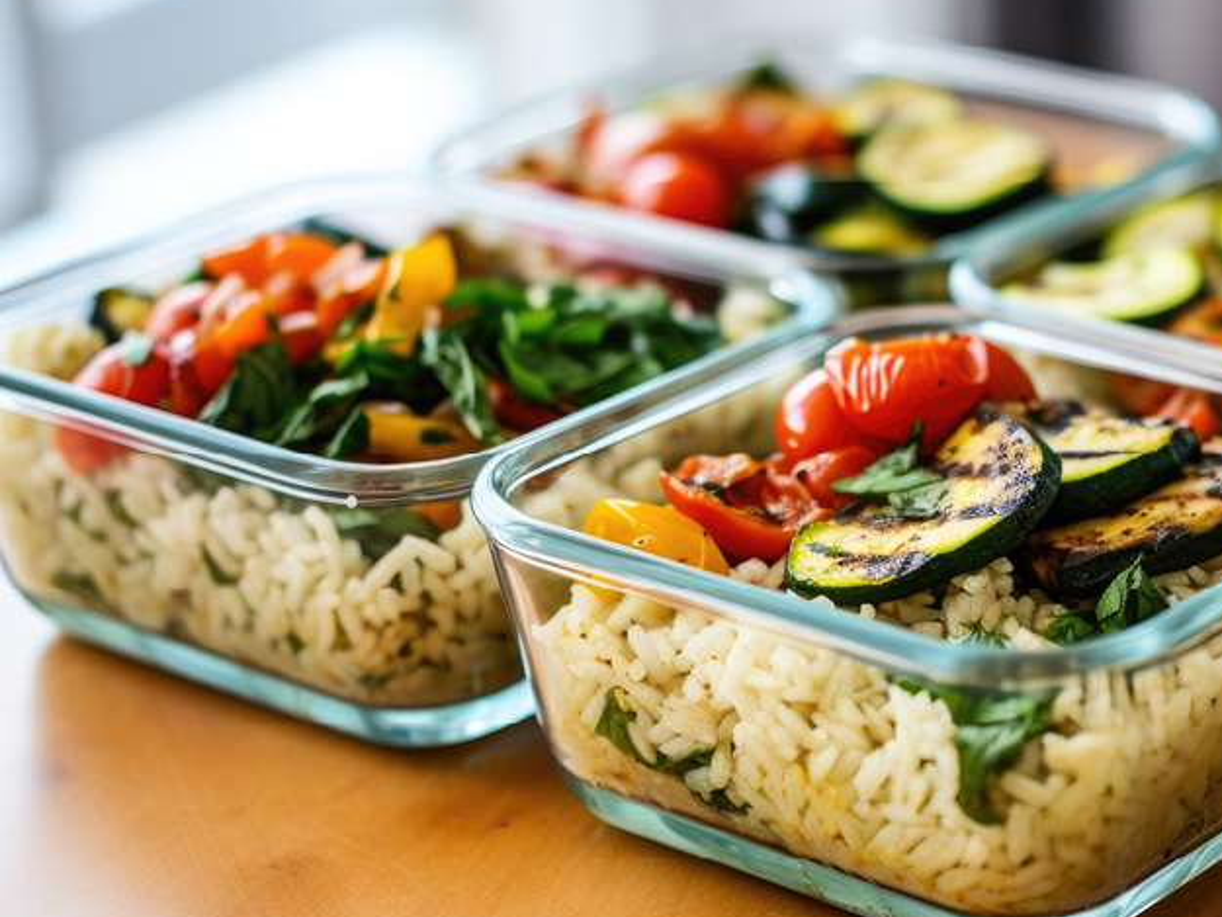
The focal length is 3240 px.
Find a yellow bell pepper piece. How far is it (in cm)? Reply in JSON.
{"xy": [655, 532], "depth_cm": 65.2}
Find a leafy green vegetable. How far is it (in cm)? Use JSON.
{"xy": [986, 738], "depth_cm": 59.0}
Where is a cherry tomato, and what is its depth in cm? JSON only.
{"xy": [910, 384], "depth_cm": 68.1}
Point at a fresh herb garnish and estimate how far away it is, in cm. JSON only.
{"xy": [894, 474], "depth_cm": 66.7}
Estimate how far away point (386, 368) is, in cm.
72.6
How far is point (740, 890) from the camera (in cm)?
65.5
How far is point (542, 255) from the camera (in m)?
0.849
